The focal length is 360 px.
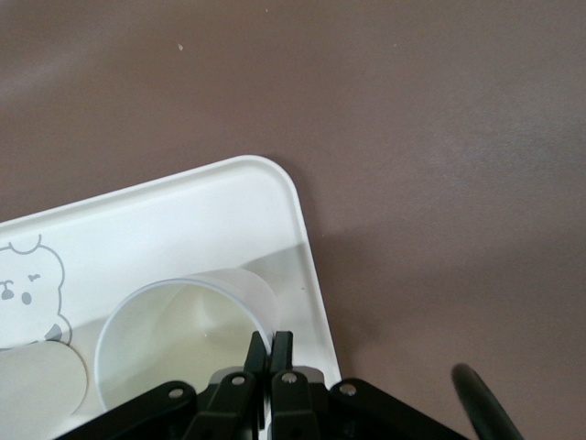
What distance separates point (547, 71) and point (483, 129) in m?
0.049

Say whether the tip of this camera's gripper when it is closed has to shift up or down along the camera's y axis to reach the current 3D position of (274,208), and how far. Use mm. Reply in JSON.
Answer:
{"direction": "up", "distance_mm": 68}

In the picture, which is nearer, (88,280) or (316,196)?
(316,196)

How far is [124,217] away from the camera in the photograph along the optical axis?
25.3 cm

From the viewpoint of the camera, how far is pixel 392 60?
0.227m

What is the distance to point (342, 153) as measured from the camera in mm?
232

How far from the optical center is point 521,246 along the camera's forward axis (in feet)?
0.711

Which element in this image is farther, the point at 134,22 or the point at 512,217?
the point at 134,22

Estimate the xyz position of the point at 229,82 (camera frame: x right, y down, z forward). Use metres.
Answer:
(-0.045, -0.096, 0.243)

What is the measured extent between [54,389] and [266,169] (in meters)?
0.199

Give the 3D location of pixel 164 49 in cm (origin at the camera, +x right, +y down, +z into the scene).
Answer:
(-9.3, -12.2, 25.0)

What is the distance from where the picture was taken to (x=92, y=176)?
0.259 m

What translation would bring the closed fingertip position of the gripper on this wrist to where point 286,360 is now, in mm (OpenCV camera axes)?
(7, -7, -30)

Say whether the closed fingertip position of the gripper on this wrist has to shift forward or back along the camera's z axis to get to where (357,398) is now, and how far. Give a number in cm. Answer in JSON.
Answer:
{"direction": "back", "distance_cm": 5.9}

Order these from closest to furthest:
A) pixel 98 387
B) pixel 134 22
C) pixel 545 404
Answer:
pixel 98 387, pixel 545 404, pixel 134 22

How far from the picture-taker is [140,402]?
0.344 feet

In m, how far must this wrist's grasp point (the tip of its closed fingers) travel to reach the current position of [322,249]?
0.087

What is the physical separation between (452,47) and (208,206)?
18.8 cm

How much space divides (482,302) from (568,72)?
148 millimetres

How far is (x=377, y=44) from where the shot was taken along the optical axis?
0.228m

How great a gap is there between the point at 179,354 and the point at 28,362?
0.109m

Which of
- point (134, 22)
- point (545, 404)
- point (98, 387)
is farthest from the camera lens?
point (134, 22)

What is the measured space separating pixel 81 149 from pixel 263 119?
0.455 ft

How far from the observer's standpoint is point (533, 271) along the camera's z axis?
21.6 centimetres

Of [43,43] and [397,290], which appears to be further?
[43,43]

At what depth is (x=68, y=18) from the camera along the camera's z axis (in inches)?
10.24

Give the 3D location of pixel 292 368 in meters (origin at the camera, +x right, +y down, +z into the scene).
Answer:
(-0.001, 0.054, 0.130)
